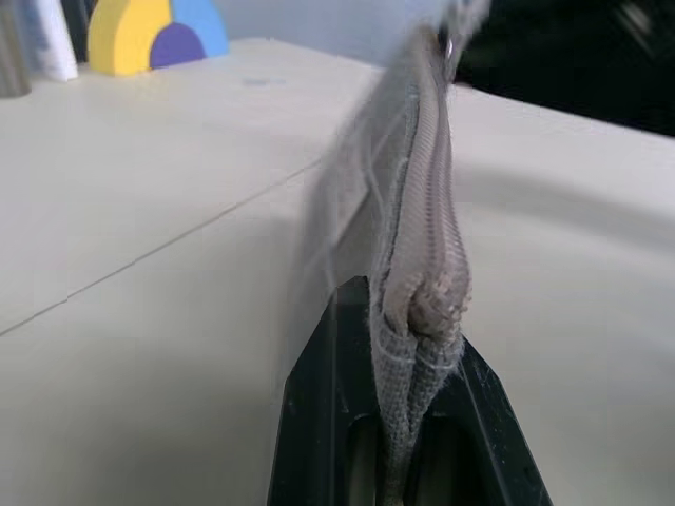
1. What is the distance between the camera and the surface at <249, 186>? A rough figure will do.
32 cm
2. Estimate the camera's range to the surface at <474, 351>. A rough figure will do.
7 cm
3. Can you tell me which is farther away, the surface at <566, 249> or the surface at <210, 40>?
the surface at <210, 40>
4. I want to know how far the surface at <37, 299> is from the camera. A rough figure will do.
21 cm
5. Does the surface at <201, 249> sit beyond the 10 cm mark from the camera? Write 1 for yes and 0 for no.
1
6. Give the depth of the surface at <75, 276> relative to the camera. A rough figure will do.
23 cm
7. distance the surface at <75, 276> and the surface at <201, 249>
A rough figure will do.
7 cm
